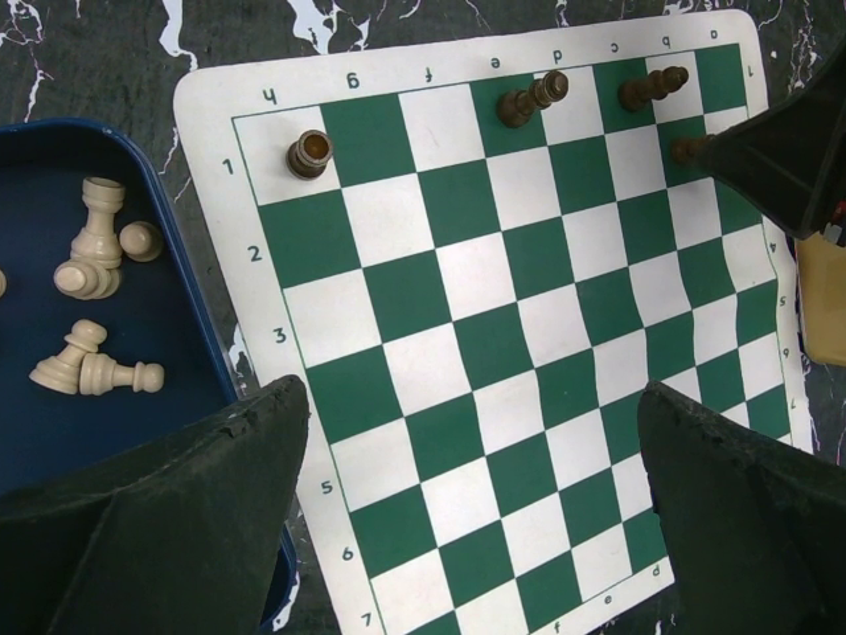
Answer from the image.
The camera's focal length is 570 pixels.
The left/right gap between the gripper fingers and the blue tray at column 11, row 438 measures 17.6 cm to the left.
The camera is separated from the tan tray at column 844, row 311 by 36.1 cm.
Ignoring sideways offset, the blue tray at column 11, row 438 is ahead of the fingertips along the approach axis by 2.2 cm.
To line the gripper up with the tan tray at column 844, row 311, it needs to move 23.4 cm to the right.
